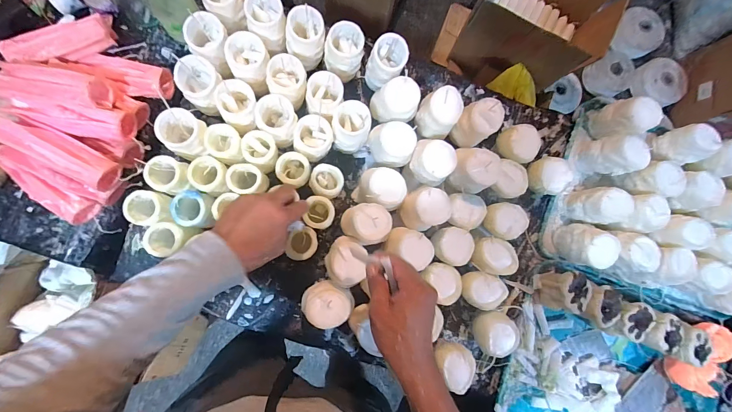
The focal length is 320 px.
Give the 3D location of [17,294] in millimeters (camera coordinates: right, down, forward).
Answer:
(-692, 176, 630)

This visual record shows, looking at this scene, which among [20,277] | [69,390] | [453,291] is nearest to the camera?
[69,390]

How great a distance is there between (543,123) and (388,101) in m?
0.352

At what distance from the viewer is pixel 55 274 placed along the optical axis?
2.157 ft

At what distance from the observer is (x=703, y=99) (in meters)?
1.338

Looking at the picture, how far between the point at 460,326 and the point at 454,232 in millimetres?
194

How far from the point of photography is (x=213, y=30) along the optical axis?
1.712ft

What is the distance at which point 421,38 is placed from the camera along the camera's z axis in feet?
4.426

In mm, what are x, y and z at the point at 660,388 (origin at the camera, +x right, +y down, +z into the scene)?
(576, 356, 620)

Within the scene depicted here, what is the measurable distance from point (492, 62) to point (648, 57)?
0.942 meters

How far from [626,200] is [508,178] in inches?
8.13

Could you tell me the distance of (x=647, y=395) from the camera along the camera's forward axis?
607 millimetres

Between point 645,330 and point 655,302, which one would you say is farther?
point 655,302

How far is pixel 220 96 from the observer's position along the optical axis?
48.7 cm

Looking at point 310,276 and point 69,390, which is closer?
point 69,390

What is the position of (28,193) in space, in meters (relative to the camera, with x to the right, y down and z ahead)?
(-0.545, -0.021, 0.513)

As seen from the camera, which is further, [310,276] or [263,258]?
[310,276]

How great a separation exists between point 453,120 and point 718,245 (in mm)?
525

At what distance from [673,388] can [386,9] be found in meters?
1.339

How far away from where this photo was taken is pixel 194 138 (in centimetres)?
47.5

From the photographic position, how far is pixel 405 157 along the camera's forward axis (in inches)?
21.45

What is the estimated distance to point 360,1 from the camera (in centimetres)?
119.1

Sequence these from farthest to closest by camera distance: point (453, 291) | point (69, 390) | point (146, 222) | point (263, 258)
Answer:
1. point (453, 291)
2. point (146, 222)
3. point (263, 258)
4. point (69, 390)
